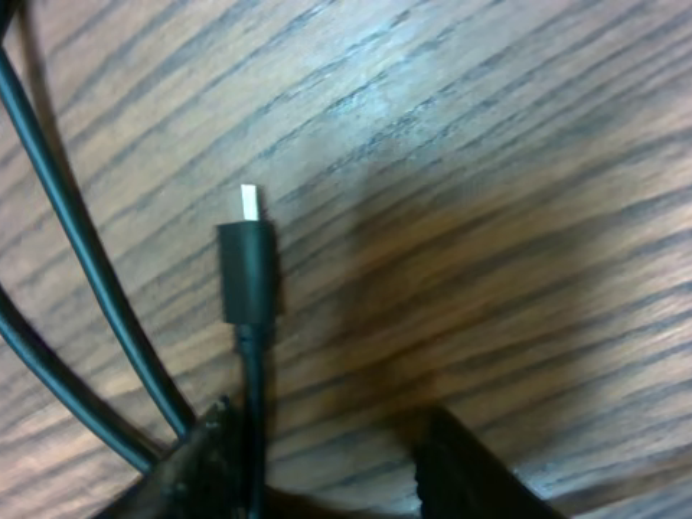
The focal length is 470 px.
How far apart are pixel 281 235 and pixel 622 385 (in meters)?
0.074

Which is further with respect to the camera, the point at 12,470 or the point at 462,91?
the point at 12,470

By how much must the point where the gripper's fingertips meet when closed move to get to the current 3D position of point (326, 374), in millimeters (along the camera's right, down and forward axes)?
(-3, -10, 5)

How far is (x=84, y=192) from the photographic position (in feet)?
0.334

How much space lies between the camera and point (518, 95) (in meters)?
0.088

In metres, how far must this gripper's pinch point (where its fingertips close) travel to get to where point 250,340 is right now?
0.026

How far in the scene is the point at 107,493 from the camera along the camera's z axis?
11.1cm

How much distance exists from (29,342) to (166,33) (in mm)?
76

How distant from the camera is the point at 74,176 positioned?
102mm

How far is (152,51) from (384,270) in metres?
0.066

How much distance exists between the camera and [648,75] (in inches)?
3.35

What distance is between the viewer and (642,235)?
0.089 meters

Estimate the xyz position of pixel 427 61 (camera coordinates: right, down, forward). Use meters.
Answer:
(0.016, -0.038, 0.089)

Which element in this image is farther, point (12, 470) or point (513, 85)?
point (12, 470)

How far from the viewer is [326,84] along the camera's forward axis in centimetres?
9.2

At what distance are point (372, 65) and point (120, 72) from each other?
5.3 centimetres

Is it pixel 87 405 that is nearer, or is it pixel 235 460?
pixel 235 460

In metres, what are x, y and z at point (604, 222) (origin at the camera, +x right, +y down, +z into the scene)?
(0.049, -0.007, 0.089)

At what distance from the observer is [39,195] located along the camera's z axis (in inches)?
4.07

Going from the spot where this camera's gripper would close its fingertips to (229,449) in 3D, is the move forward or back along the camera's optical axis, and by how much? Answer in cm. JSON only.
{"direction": "back", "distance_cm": 1.7}

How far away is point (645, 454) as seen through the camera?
3.70 inches

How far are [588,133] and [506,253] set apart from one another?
27 millimetres

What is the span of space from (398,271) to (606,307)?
4.1 centimetres

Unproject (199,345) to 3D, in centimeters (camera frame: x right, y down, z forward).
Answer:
(-3.2, 1.9, 10.3)

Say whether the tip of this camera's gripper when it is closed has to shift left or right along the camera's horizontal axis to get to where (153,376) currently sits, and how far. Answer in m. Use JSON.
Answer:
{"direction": "left", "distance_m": 0.041}
